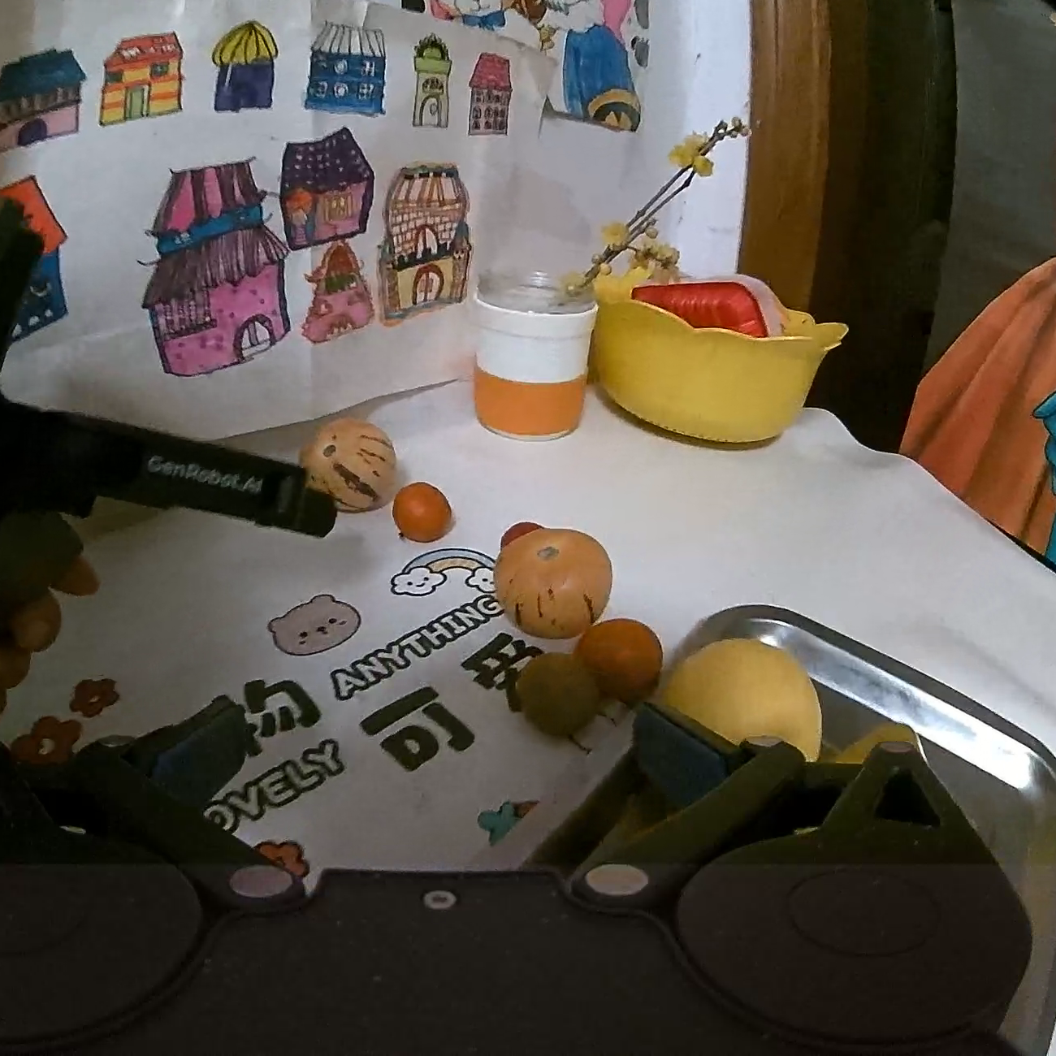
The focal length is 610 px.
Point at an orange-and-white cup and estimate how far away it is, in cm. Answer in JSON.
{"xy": [534, 327], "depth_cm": 35.1}
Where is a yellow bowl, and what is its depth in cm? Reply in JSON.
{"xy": [728, 387], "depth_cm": 35.4}
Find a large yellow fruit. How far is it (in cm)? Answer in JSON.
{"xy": [742, 687], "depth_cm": 15.9}
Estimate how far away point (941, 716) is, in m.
0.18
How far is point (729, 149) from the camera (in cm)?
42.1
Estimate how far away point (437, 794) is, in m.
0.19
